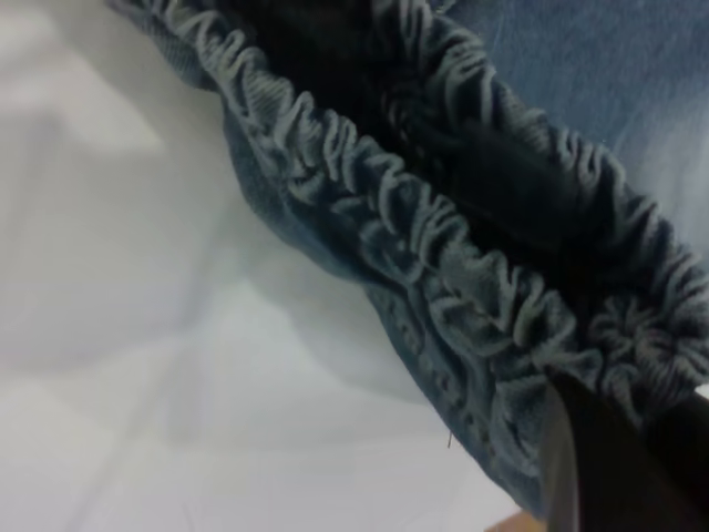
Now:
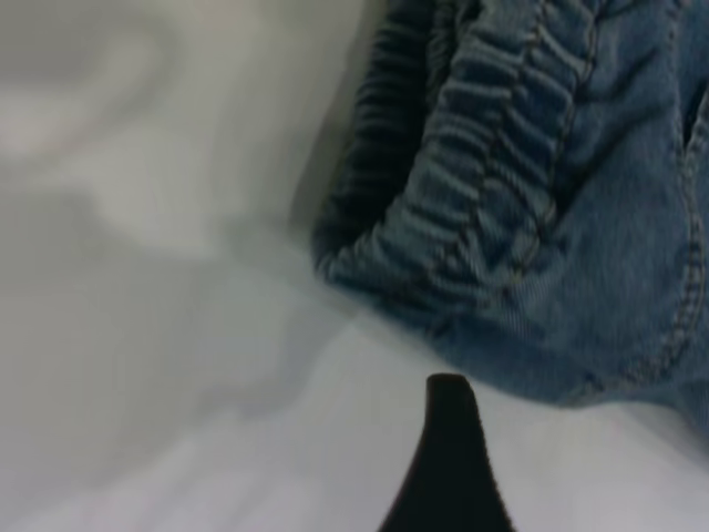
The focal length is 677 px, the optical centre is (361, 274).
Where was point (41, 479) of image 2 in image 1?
out of view
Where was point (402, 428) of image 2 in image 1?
out of view
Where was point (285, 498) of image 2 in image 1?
out of view
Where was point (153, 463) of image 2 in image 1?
out of view
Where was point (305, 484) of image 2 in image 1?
out of view
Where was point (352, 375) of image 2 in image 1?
out of view
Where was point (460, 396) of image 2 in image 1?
on the gripper
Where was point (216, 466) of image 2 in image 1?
out of view
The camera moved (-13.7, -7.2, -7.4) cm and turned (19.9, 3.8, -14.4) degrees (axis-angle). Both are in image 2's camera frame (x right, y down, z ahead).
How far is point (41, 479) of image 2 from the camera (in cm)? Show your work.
Same point in image 1: out of view, so can't triangulate
Estimated depth ≈ 16.3 cm
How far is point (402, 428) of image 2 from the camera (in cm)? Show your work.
Same point in image 1: out of view, so can't triangulate
Estimated depth ≈ 22.4 cm
